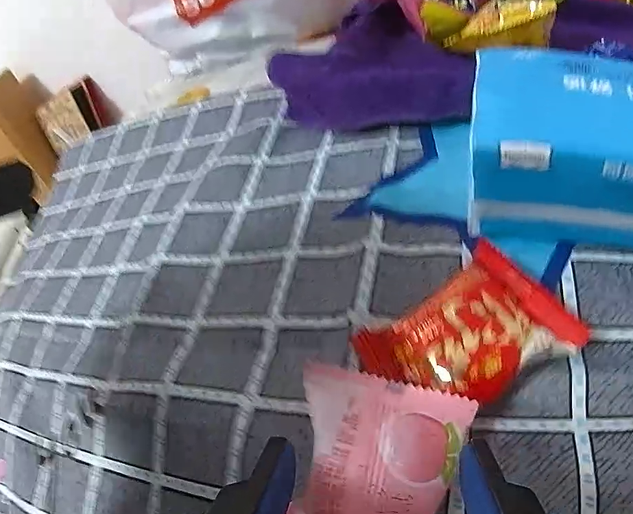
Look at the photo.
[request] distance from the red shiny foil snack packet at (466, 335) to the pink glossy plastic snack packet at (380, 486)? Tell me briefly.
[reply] Roughly 2 inches in a straight line.
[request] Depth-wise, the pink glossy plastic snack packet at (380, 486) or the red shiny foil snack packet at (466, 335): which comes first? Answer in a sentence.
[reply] I'd say the pink glossy plastic snack packet.
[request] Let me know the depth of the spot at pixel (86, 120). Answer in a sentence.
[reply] It's about 28 inches away.
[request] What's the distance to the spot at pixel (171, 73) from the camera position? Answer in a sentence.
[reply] I'd estimate 19 inches.
